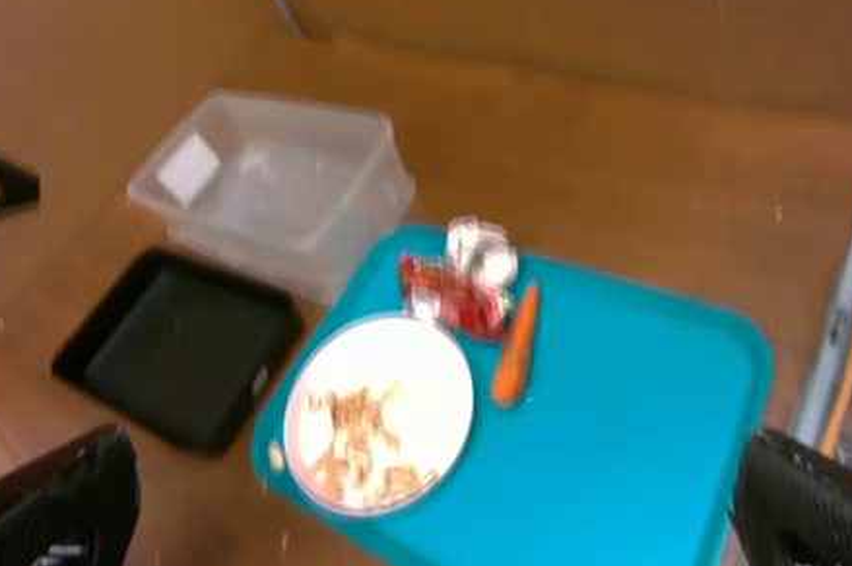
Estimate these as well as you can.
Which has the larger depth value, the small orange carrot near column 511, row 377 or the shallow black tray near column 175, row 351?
shallow black tray
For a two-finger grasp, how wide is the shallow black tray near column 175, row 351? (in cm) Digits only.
18.8
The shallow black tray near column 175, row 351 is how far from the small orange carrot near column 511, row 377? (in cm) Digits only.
40.7
